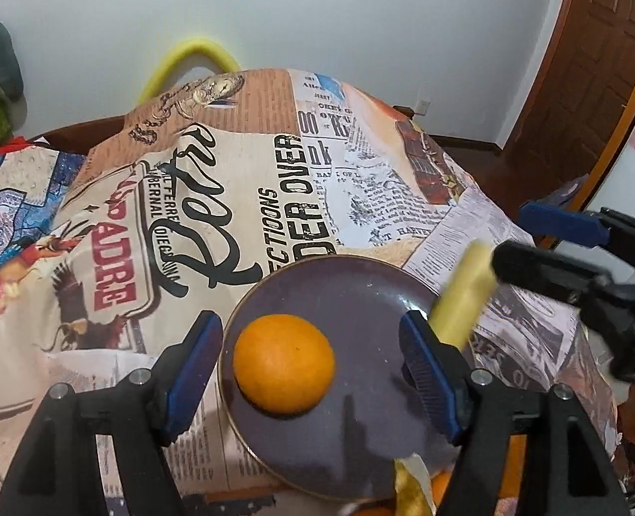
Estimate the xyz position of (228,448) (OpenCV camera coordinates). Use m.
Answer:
(-0.055, 0.120, 0.159)

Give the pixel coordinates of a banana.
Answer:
[411,508]

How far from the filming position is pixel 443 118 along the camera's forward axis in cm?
170.8

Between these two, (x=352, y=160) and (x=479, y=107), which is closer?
(x=352, y=160)

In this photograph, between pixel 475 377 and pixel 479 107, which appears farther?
pixel 479 107

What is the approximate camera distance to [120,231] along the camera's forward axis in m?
0.244

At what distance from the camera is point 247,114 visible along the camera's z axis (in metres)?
0.433

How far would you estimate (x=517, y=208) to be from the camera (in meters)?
1.574

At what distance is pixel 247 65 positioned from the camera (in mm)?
1141

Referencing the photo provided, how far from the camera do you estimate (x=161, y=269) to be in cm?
24.0

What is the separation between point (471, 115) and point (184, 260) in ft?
6.996

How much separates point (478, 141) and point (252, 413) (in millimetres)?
2377

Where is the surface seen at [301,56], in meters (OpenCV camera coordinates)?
(-0.069, -0.913, 1.179)

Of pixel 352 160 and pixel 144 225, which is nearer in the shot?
pixel 144 225

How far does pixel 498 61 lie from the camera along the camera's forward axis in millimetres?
1418

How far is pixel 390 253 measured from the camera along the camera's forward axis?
11.95 inches

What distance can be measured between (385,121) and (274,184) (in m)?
0.297

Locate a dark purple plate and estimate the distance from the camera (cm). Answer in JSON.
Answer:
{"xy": [352, 294], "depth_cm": 25.5}

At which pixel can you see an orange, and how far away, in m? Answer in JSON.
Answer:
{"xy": [283, 364], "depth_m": 0.163}

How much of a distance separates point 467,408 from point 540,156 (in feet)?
7.466
